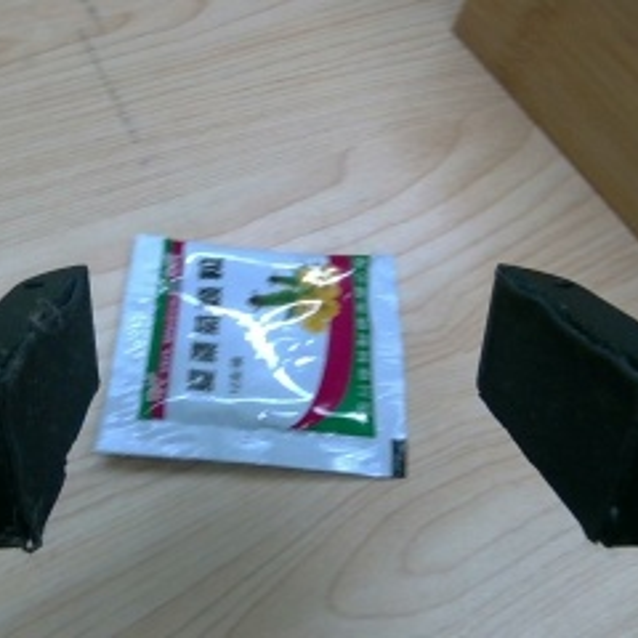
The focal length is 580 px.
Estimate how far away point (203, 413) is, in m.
0.153
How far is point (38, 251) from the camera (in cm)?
17.8
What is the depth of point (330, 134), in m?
0.212
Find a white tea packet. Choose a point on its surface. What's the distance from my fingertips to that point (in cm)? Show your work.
Where the fingertips would meet: at (275, 294), depth ~ 10.8 cm
White tea packet: at (259, 354), depth ~ 16.0 cm
Ahead = object depth - fingertip depth = 16.0 - 10.8 = 5.2 cm
Right of the fingertips ~ -0.2 cm
Down from the fingertips ~ 1.4 cm
Straight-line distance = sqrt(ahead**2 + right**2 + down**2) = sqrt(5.2**2 + (-0.2)**2 + 1.4**2) = 5.4 cm
